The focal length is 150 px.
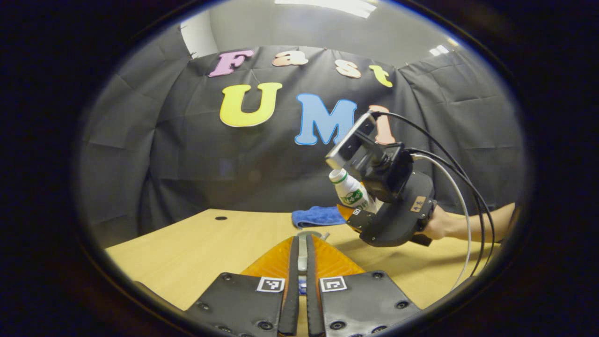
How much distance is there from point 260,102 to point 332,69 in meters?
0.579

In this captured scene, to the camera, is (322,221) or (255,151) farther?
(255,151)

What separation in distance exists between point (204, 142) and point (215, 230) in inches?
19.88

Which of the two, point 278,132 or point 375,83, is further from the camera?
point 375,83

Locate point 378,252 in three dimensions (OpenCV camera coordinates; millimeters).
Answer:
(201, 241, 308)

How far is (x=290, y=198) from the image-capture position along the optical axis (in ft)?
2.508

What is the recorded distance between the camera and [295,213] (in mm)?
646

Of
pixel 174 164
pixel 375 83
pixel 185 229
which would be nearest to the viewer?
pixel 185 229

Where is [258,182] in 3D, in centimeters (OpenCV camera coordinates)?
(-22.4, 6.1, 73.7)

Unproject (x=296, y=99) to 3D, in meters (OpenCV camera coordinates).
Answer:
(-0.035, -0.450, 0.751)

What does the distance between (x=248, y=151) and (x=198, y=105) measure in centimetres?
47.3

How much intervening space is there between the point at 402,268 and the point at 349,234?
0.259 metres

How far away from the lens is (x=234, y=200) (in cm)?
73.2

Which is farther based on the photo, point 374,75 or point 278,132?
point 374,75

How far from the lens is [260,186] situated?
2.431ft

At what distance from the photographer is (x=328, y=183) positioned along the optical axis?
2.569ft

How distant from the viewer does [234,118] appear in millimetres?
684

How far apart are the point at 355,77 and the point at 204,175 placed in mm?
1181

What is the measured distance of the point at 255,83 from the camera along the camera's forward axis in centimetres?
72.5

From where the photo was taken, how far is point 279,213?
0.736 meters

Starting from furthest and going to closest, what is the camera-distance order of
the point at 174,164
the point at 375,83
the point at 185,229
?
the point at 375,83
the point at 174,164
the point at 185,229

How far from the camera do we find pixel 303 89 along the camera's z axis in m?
0.767

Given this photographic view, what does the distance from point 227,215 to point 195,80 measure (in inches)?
40.14
